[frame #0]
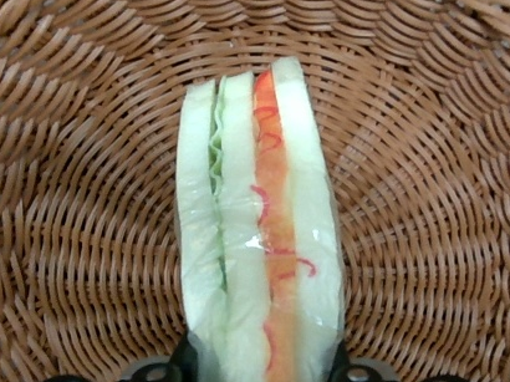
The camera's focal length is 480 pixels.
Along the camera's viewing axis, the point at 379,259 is 21.7 cm out.
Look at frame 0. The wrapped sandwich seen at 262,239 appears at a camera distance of 14.1 cm.
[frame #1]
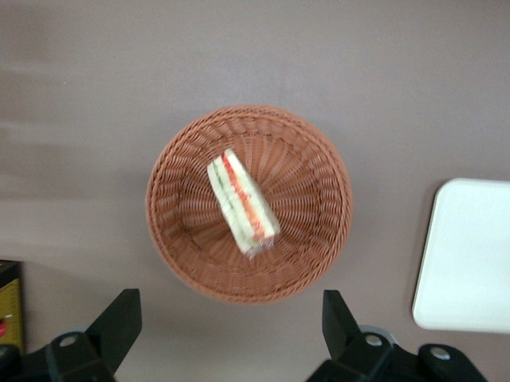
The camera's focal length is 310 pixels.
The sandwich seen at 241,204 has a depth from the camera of 39.3 cm.
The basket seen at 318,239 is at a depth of 47.7 cm.
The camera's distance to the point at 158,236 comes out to 44.6 cm.
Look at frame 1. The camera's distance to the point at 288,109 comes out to 46.5 cm.
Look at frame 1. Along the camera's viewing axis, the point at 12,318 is 49.5 cm out.
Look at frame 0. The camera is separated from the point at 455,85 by 19.4 cm.
